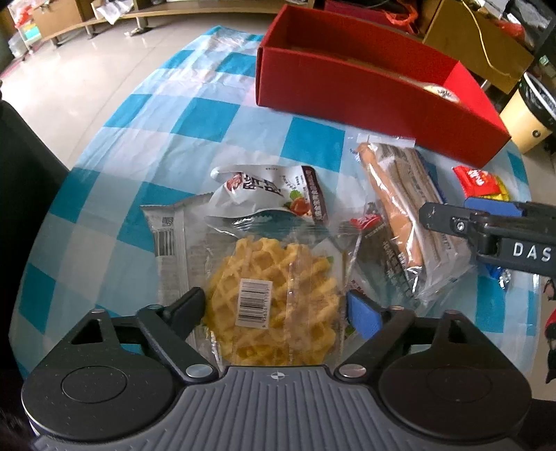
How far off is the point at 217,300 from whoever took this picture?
Roughly 128mm
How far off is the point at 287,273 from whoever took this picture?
Roughly 132mm
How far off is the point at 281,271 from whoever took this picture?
Roughly 132mm
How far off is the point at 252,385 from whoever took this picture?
Roughly 55mm
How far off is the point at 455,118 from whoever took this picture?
Roughly 197mm
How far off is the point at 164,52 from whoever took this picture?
Roughly 688mm
